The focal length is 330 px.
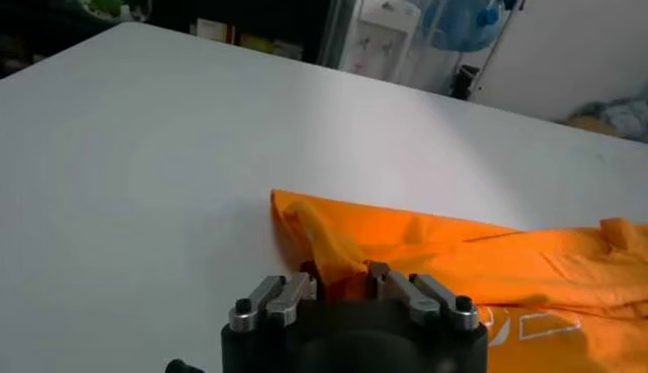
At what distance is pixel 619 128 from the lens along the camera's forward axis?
199.2cm

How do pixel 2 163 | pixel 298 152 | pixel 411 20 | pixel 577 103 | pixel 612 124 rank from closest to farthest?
1. pixel 2 163
2. pixel 298 152
3. pixel 411 20
4. pixel 612 124
5. pixel 577 103

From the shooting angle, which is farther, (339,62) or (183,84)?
(339,62)

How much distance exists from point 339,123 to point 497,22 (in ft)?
4.760

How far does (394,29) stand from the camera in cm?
148.2

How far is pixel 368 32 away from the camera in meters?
1.473

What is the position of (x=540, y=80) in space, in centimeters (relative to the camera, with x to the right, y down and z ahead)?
(136.1, -69.5, 210.3)

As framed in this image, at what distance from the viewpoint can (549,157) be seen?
469 mm

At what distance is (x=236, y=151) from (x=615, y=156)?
0.607 meters

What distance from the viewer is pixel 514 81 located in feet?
6.864

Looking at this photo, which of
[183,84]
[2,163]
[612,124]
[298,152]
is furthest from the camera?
[612,124]

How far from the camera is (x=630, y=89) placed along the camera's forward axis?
2.206 m

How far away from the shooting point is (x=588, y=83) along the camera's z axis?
7.051 feet

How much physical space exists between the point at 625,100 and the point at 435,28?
150.4cm

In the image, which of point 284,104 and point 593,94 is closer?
point 284,104

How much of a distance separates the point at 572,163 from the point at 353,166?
359 millimetres

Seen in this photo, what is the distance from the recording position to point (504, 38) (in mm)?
1910

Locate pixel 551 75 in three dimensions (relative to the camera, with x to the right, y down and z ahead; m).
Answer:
(1.423, -0.723, 2.089)

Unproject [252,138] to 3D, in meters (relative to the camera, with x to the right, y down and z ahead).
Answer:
(-0.072, -0.049, 0.322)

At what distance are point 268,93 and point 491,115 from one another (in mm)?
374

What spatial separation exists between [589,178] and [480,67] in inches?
60.06

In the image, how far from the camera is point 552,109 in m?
2.251

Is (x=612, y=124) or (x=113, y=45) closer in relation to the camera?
(x=113, y=45)
